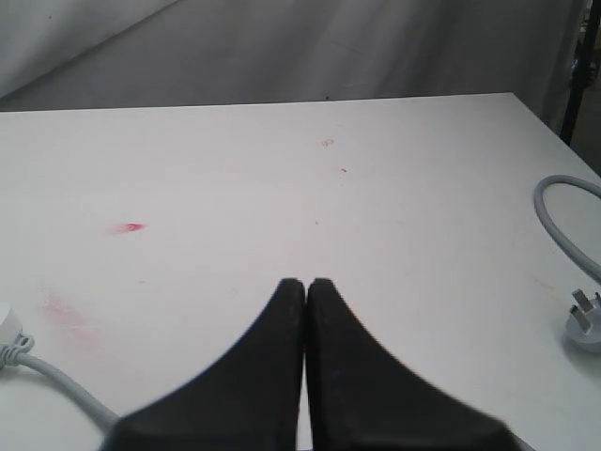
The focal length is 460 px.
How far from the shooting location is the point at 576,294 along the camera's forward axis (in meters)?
0.300

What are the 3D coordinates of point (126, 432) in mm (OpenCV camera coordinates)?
(-19, 25, 52)

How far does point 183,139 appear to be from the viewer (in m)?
0.583

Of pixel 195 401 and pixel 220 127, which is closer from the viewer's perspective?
pixel 195 401

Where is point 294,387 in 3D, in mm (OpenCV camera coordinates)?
(-1, 27, 68)

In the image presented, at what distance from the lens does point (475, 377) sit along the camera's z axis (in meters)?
0.297

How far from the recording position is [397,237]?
0.413m

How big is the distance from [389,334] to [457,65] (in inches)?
30.91

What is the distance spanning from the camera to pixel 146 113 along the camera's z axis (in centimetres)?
65.1

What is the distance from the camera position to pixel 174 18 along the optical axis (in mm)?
886

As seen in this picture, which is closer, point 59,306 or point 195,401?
point 195,401

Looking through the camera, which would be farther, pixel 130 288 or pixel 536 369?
pixel 130 288

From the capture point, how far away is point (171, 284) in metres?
0.373

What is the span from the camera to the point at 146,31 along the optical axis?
89.5 cm

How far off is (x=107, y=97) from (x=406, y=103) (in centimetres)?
63.2

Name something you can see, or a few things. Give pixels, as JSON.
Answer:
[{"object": "cord", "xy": [552, 227]}]

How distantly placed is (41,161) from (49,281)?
0.734 feet

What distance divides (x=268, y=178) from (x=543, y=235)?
0.269m
